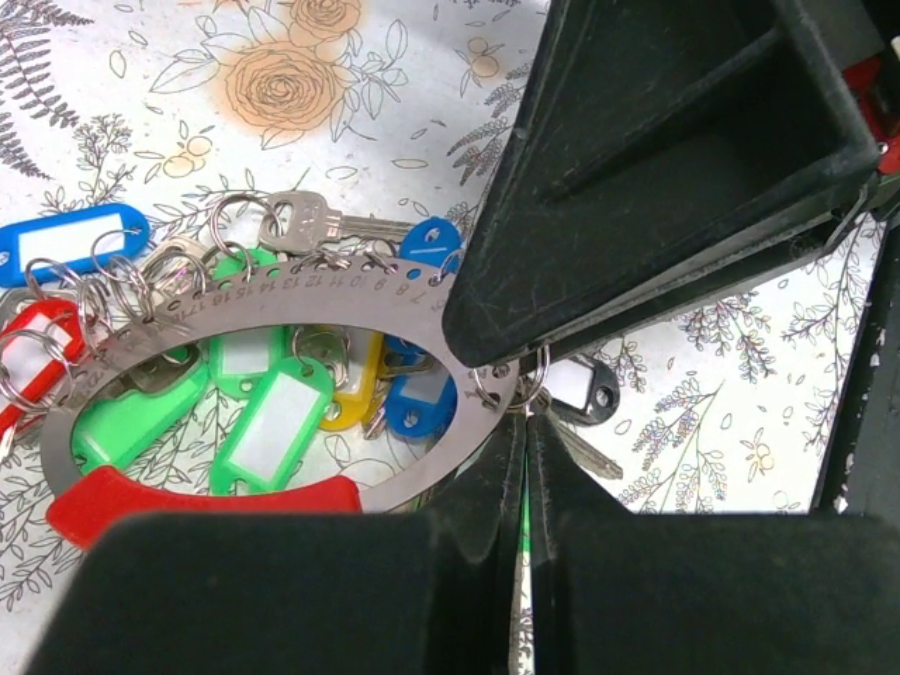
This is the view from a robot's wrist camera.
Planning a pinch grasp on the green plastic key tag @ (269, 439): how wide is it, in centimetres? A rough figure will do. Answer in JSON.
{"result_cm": 2}
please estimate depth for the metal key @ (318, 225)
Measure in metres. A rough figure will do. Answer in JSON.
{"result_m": 0.21}
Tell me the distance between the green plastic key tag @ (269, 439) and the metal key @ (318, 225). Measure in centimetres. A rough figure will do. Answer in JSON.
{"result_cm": 8}
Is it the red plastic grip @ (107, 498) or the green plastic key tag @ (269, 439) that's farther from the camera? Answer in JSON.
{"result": "green plastic key tag"}
